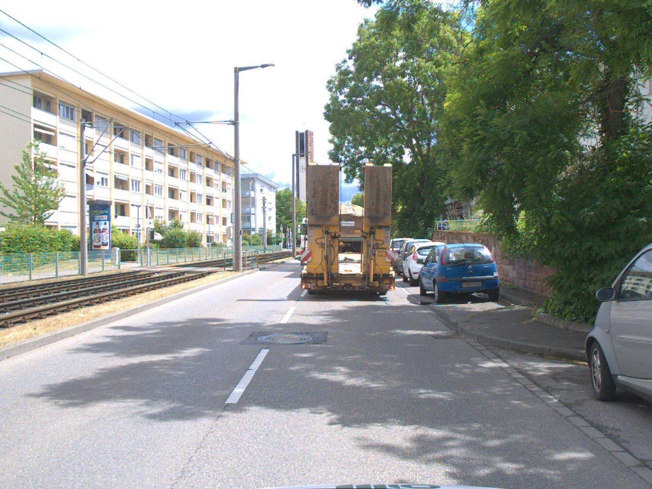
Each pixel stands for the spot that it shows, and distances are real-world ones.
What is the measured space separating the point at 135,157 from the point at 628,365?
7253cm

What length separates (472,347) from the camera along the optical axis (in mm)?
9519

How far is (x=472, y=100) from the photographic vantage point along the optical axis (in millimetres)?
10382

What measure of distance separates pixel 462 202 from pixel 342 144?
37.2 meters

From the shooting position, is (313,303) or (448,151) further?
(313,303)

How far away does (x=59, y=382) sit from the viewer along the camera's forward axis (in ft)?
23.7

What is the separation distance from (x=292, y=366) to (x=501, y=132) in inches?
176

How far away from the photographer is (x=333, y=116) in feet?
127

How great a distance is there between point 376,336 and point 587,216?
12.5 feet

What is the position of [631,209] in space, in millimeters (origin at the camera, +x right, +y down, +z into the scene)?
(3951, -429, 8359)

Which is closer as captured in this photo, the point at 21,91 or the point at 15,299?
the point at 15,299

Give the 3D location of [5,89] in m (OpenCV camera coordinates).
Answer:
(-25.88, -11.93, 54.33)

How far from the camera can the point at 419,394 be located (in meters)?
6.70

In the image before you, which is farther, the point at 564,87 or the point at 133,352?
the point at 564,87

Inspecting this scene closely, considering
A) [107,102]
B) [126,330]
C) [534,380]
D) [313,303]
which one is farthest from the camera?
[107,102]

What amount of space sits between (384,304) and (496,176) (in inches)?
296

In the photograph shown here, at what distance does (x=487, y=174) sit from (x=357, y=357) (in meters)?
3.21

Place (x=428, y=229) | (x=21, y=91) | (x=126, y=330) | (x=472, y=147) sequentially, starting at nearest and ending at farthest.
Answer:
(x=472, y=147)
(x=126, y=330)
(x=428, y=229)
(x=21, y=91)

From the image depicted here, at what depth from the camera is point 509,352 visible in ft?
29.8

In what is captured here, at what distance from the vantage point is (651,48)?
6.13 m

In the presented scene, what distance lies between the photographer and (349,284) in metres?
17.4

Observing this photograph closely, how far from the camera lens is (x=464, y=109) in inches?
414

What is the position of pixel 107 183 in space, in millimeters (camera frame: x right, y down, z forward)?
(-22109, -5915, 67751)
